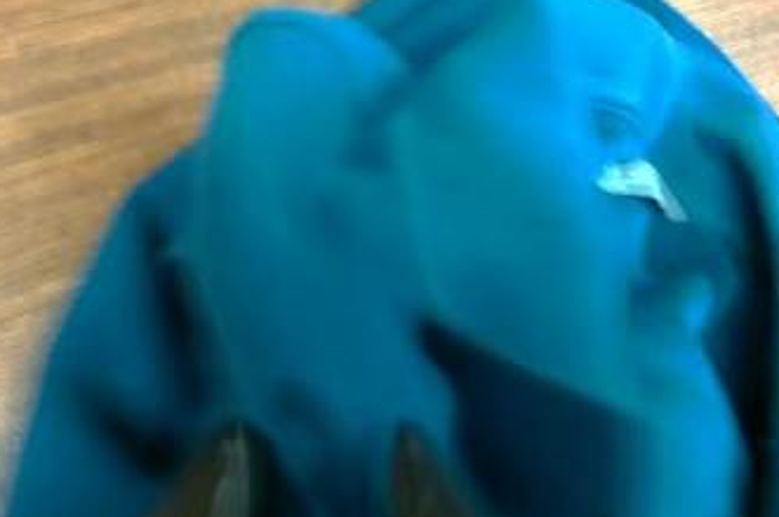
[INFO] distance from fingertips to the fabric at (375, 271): 3.7 in
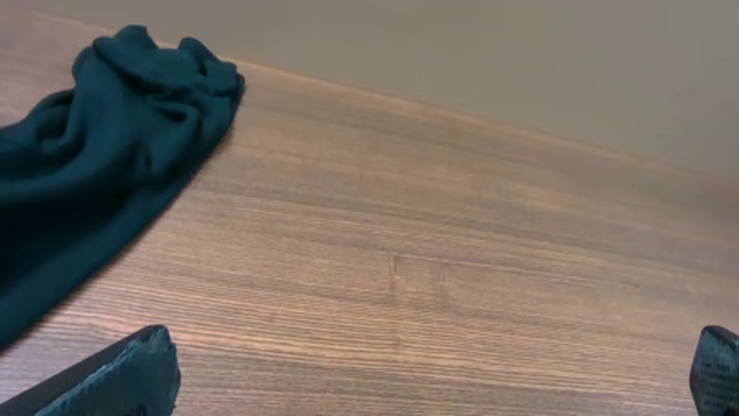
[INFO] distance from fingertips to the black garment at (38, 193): 10.8 in
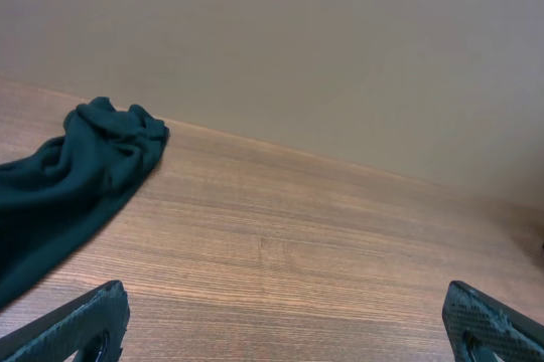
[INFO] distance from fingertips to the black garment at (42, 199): 10.8 in
